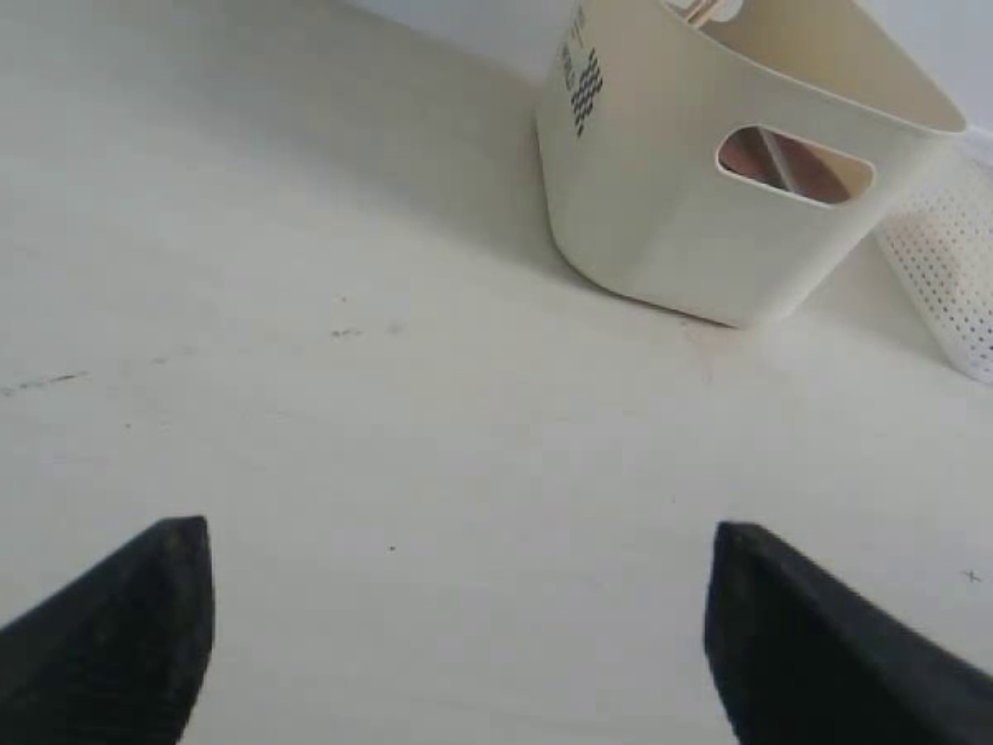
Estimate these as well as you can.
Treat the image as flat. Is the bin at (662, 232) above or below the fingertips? above
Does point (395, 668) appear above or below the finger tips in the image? below
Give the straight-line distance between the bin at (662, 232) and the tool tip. 33.0 cm
